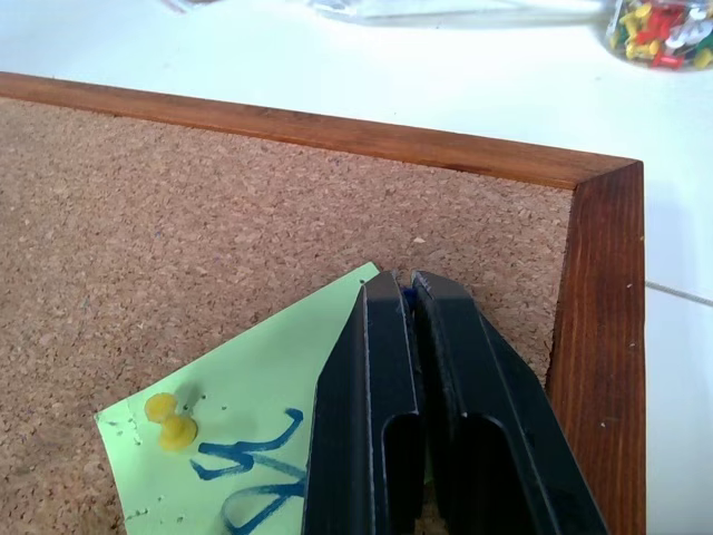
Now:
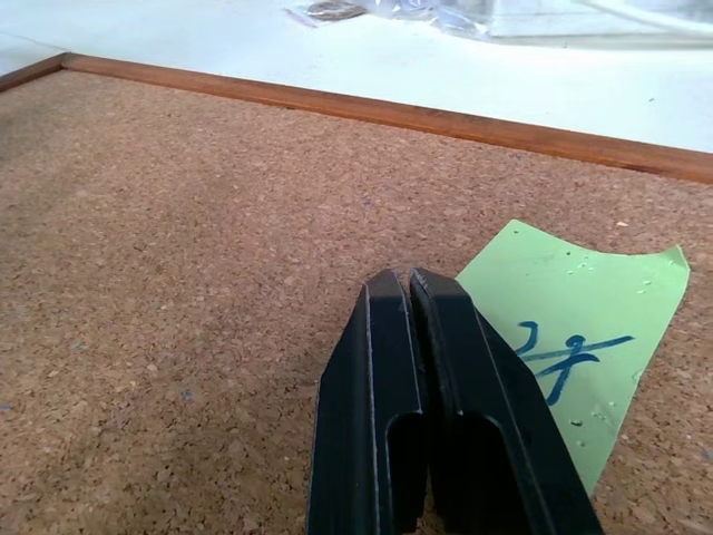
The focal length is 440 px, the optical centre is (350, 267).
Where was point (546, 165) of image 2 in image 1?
[363, 170]
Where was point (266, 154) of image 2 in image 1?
[73, 177]
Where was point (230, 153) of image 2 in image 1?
[34, 178]
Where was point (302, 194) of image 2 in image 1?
[94, 226]
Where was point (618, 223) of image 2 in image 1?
[416, 239]
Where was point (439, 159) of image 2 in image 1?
[252, 171]
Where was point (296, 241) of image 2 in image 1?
[69, 287]
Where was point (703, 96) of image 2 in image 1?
[561, 70]
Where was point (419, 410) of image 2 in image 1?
on the gripper
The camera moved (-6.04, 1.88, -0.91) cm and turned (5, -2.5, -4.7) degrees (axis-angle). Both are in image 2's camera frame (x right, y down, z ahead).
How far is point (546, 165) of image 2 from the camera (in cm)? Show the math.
Same point in image 1: (363, 170)
Lens distortion: small
Corrected for the turn = (363, 170) rotated by (-5, 2.5, 4.7) degrees = (388, 212)
Parallax in x = 388 − 546 = -158 px
Pixels from centre = 388 − 350 = 38 px
Depth = (focal length × move right − pixels from centre × move ahead) / parallax = (440 × (-6.04) − 38 × (-0.91)) / (-158) = (-2657.6 − (-34.58)) / (-158) = -2623.02 / (-158) = 16.6 cm
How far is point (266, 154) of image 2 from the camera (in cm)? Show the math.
Same point in image 1: (73, 177)
Lens distortion: small
Corrected for the turn = (73, 177) rotated by (-5, 2.5, 4.7) degrees = (109, 198)
Parallax in x = 109 − 266 = -157 px
Pixels from centre = 109 − 350 = -241 px
Depth = (focal length × move right − pixels from centre × move ahead) / parallax = (440 × (-6.04) − (-241) × (-0.91)) / (-157) = (-2657.6 − 219.31) / (-157) = -2876.91 / (-157) = 18.3 cm
